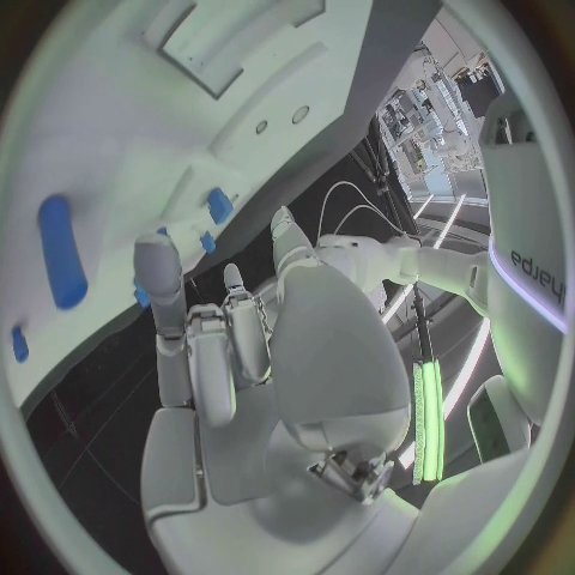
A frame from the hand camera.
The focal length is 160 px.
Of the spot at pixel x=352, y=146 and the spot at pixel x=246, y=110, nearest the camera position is the spot at pixel x=246, y=110.
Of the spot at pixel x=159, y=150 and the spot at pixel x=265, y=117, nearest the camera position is the spot at pixel x=159, y=150.
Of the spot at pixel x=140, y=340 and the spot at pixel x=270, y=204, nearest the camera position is the spot at pixel x=270, y=204.
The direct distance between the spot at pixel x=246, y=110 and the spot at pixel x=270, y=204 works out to 13.4 inches.
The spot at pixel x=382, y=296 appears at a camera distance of 48.8 inches.
